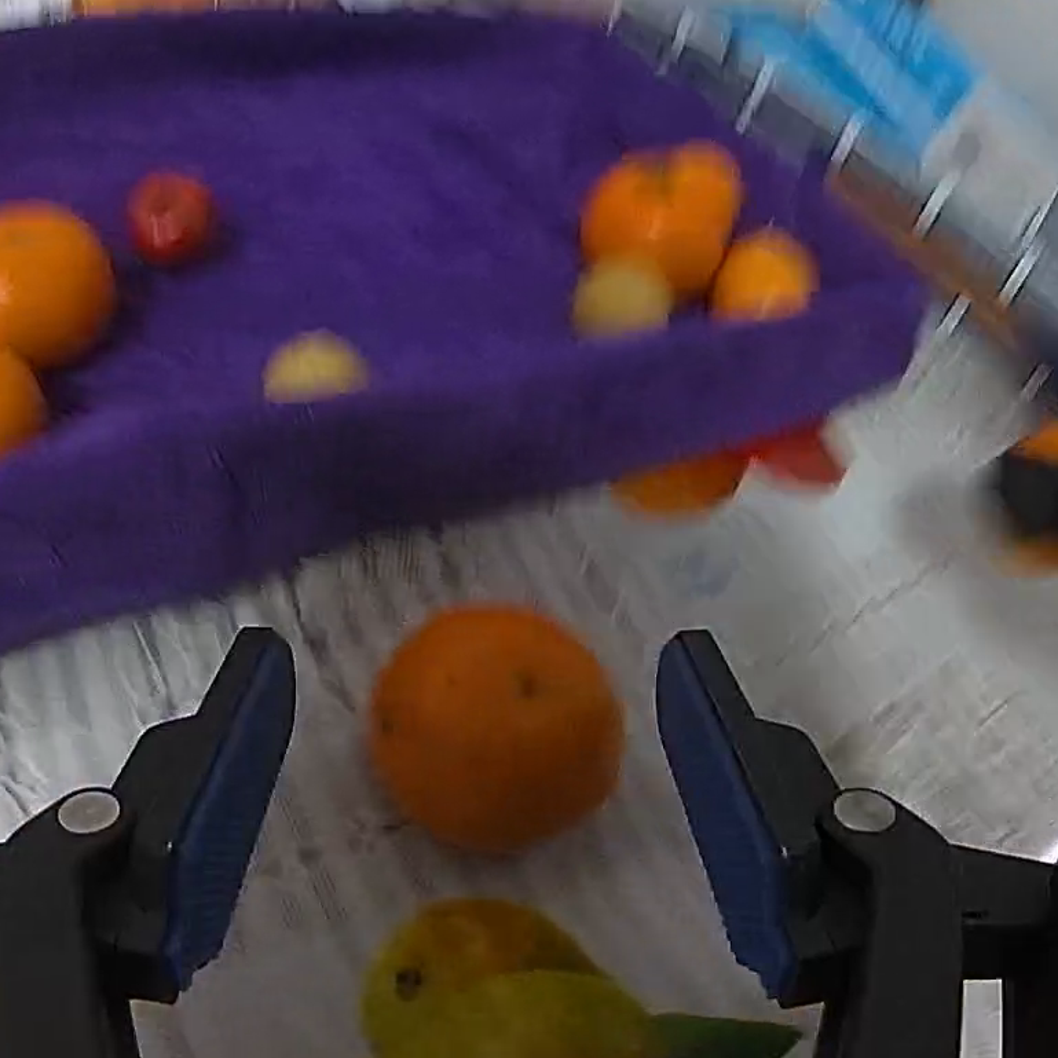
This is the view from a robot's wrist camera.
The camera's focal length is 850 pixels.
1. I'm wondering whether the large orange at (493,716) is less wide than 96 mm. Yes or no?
Yes.
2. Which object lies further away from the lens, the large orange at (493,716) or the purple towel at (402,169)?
The purple towel.
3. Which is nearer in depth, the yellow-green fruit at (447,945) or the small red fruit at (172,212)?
The yellow-green fruit.
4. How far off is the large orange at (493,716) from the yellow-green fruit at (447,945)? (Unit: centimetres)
4.2 cm.
